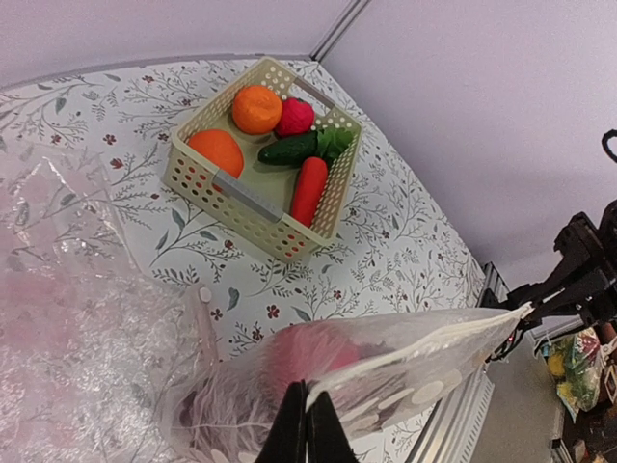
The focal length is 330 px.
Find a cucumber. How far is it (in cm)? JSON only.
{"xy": [292, 149], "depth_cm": 47.2}
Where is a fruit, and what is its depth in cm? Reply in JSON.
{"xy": [257, 106], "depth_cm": 45.2}
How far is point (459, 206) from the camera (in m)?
0.770
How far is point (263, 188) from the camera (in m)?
0.452
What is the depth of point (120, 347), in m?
0.256
